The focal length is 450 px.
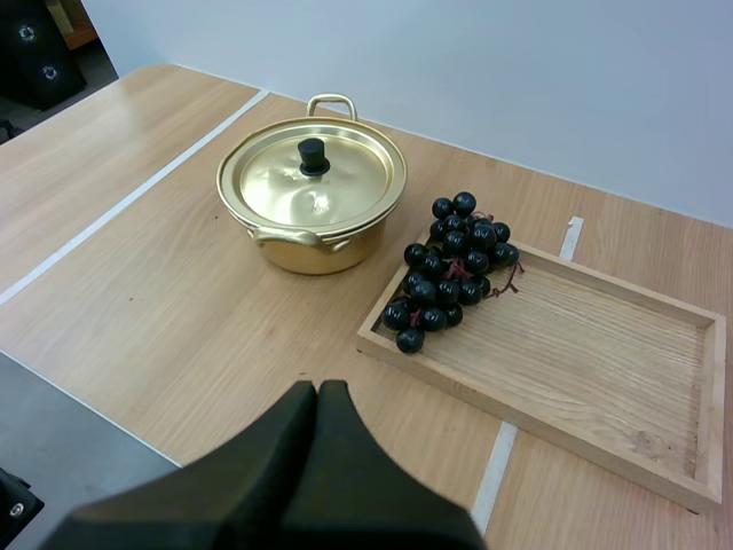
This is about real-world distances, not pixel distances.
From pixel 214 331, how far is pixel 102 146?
0.339m

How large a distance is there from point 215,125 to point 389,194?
0.321 meters

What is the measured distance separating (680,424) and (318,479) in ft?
1.156

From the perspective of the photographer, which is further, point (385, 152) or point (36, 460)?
point (36, 460)

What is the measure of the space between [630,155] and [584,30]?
13.6cm

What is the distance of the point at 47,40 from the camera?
1.789 meters

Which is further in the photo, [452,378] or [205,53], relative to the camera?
[205,53]

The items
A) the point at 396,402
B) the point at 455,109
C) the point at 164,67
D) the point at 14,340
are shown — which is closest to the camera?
the point at 396,402

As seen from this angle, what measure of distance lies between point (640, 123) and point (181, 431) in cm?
49.3

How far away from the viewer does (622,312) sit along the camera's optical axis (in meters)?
0.381

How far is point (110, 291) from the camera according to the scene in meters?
0.406

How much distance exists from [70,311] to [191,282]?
0.350ft

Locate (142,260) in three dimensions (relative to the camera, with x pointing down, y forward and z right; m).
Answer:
(-0.018, 0.431, -0.224)

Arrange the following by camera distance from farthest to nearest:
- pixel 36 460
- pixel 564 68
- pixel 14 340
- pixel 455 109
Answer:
pixel 36 460 → pixel 455 109 → pixel 564 68 → pixel 14 340

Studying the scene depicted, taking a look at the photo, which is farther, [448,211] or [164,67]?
[164,67]

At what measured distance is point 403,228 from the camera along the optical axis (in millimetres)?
458

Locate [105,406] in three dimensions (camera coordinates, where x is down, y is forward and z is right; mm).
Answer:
(97, 338, -204)

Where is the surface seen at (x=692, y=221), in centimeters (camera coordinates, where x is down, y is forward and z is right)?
(-6.1, 46.3, 33.8)

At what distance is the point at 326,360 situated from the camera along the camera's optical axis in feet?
1.189

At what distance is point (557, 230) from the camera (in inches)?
17.95

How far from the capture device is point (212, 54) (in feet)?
2.067

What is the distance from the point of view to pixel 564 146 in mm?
482

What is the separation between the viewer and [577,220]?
0.466 m
